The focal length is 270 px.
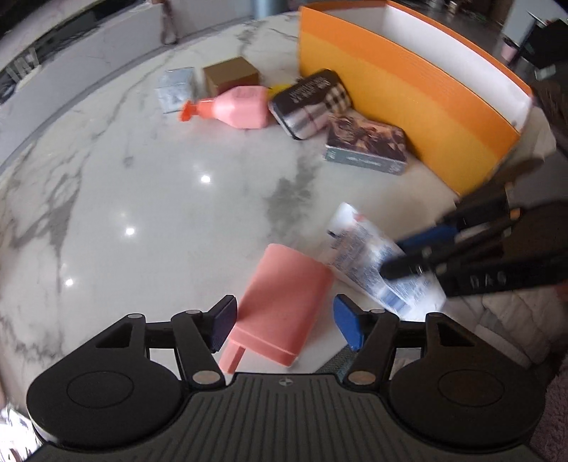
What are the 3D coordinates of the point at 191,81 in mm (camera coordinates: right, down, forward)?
(-120, -200, 281)

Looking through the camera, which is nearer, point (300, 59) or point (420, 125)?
point (420, 125)

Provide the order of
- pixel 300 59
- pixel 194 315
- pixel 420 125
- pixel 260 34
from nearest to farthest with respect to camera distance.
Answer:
pixel 194 315 → pixel 420 125 → pixel 300 59 → pixel 260 34

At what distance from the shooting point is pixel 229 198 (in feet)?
0.825

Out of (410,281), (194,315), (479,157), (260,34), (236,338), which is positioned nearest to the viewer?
(194,315)

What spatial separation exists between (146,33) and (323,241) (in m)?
1.686

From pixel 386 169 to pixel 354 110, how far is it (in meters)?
0.106

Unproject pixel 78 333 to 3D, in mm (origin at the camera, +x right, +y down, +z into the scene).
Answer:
(-204, 96, 190)

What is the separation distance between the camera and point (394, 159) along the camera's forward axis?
246 mm

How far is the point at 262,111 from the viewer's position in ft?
0.868

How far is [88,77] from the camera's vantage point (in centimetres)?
100.3

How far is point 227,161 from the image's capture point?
0.888 ft

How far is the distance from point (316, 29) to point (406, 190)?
22.8 centimetres

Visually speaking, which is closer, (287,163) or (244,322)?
(244,322)

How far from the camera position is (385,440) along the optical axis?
0.038 meters

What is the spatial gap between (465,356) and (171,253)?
0.231 metres

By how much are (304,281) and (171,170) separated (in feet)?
0.647

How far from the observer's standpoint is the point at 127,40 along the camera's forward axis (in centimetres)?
100.5

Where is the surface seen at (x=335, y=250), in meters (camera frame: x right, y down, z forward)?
(0.040, 0.010, 0.208)

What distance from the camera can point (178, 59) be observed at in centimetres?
38.1

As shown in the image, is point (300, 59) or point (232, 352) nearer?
point (232, 352)

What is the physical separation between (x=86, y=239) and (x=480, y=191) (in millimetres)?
380

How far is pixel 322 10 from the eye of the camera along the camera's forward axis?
0.857 feet
